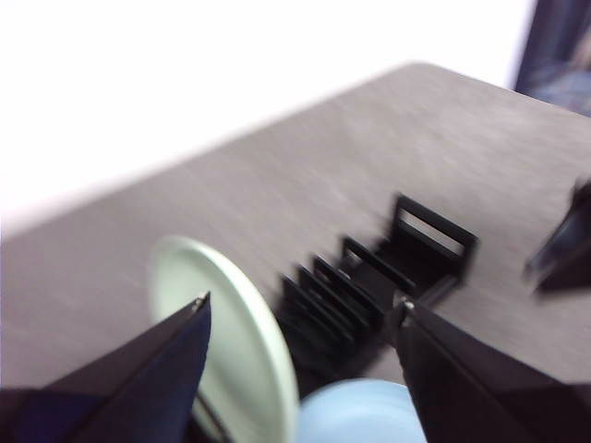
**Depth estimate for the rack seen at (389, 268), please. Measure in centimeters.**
Approximately 47.2 cm

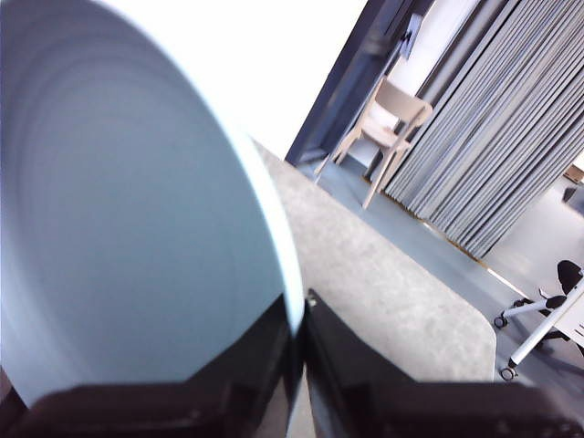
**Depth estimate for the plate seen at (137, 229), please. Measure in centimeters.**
Approximately 15.9 cm

